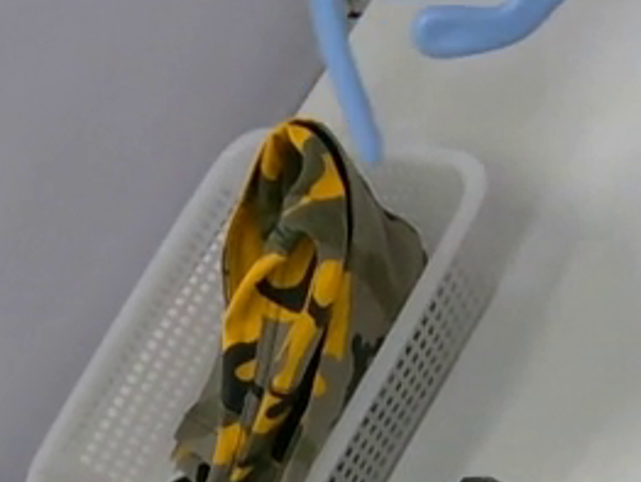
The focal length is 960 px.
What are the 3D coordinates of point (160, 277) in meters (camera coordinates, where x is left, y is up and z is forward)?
(0.125, -0.029, 0.740)

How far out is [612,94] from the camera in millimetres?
722

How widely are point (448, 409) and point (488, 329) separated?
0.062 meters

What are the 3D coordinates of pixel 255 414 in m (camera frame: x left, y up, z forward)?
(0.036, -0.097, 0.531)

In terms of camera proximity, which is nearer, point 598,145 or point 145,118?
point 598,145

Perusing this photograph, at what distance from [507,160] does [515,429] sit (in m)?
0.222

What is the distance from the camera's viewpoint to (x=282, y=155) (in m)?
0.556

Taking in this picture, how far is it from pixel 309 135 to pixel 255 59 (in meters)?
0.470

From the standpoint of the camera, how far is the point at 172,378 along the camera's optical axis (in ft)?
2.460

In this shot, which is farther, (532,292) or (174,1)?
(174,1)

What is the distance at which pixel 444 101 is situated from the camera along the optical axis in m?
0.825

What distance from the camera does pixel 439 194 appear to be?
640 mm

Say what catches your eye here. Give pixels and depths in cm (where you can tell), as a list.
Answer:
- trousers (272, 316): 54.9 cm
- white mesh basket (125, 402)

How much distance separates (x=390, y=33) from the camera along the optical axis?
924 mm

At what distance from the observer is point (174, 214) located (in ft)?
3.147

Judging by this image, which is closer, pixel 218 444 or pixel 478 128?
pixel 218 444

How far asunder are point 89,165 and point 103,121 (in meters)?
0.042

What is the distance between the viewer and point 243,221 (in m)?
0.574
